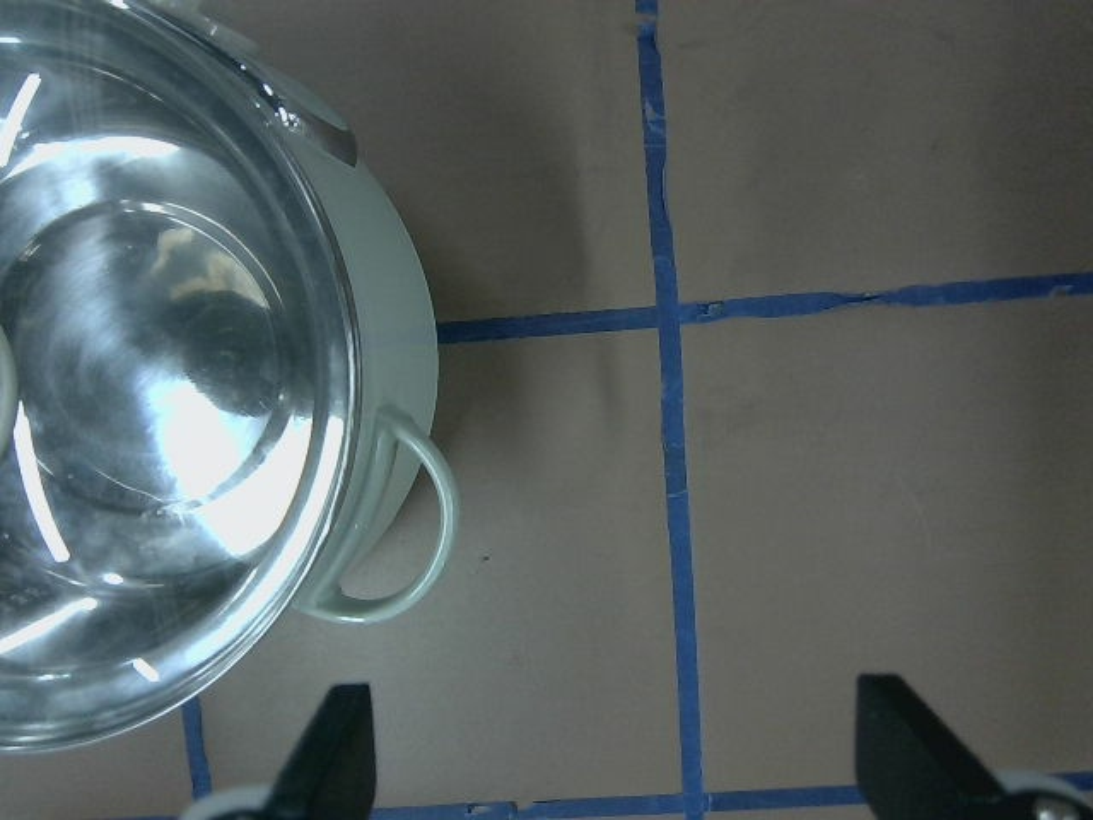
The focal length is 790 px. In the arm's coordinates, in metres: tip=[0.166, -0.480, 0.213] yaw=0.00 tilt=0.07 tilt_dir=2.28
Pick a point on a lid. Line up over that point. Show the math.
Lid: at (176, 325)
Where the gripper would land: (598, 517)
Gap right in the image ≈ -0.174 m
Gap up in the image ≈ 0.091 m
Image right, in the arm's axes = (cos(yaw), sin(yaw)) = (cos(0.00), sin(0.00)) = (1.000, 0.000)
Image up, in the arm's axes = (-sin(yaw), cos(yaw)) = (0.000, 1.000)
Move = gap right × image right + gap up × image up = -0.174 × (1.000, 0.000) + 0.091 × (0.000, 1.000) = (-0.174, 0.091) m
New position = tip + move = (0.166, -0.480) + (-0.174, 0.091) = (-0.008, -0.389) m
Length of the move = √((-0.174)² + 0.091²) = 0.196 m
Already lined up (within 0.02 m)? 0.196 ≥ 0.02, so no
